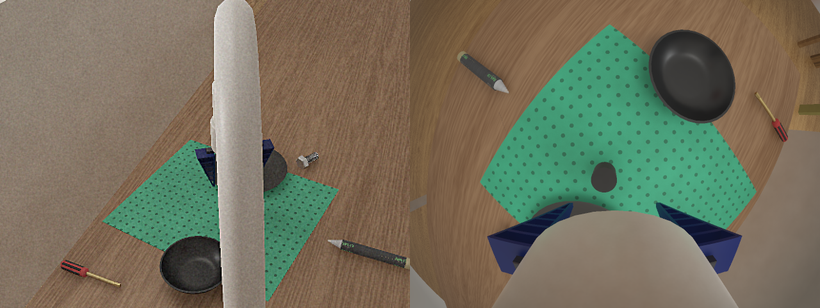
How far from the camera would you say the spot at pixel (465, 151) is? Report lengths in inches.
7.9 in

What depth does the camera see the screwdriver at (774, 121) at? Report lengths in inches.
7.9 in

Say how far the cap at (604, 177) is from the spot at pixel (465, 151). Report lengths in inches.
9.0 in

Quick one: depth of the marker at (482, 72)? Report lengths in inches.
6.6 in

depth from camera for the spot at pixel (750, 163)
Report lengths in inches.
8.6 in

